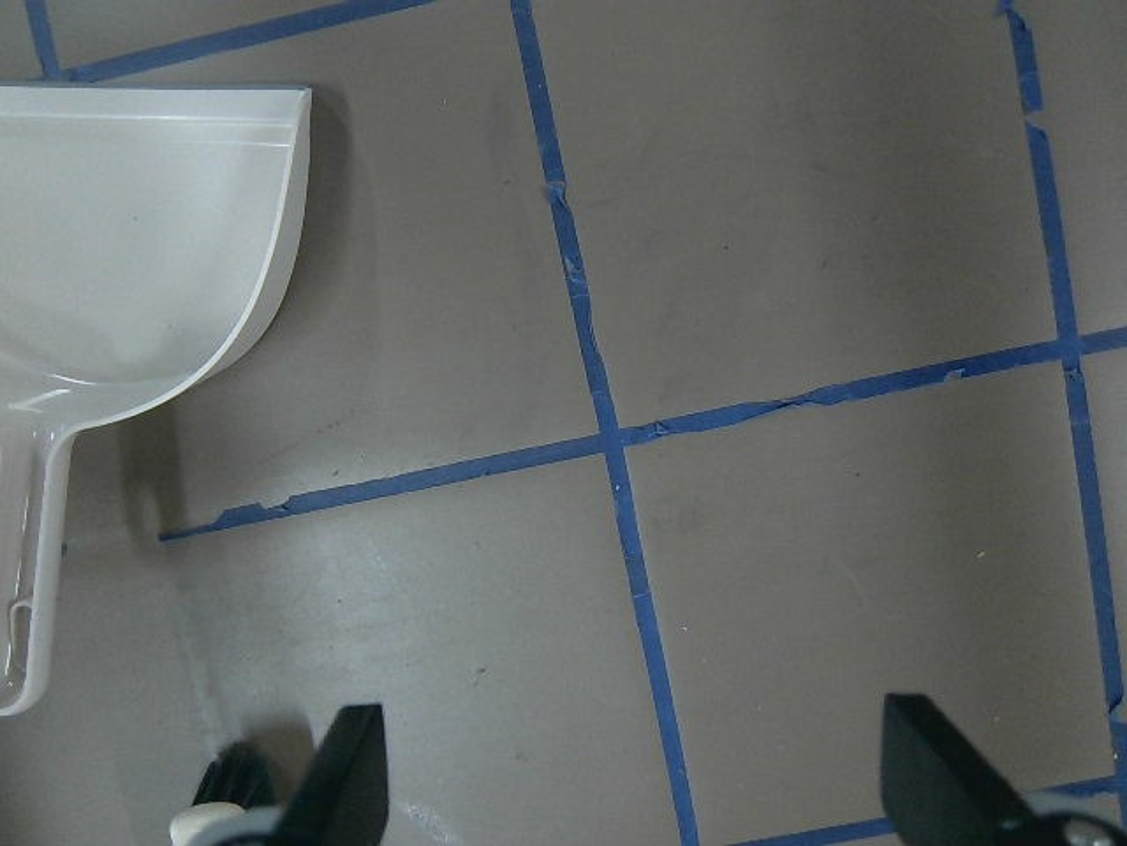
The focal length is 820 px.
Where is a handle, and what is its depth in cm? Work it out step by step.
Pixel: (32, 448)
Edges: (36, 420), (36, 700)
Apparent size = 700 - 420 = 280 px
True size ~ 12.8 cm
Distance = focal length * true size / apparent size = 820 * 12.8 / 280 = 37.5 cm
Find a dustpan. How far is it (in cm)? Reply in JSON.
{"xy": [154, 201], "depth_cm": 42.2}
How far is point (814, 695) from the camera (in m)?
0.441
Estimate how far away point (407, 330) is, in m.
0.427
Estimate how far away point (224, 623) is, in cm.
44.9
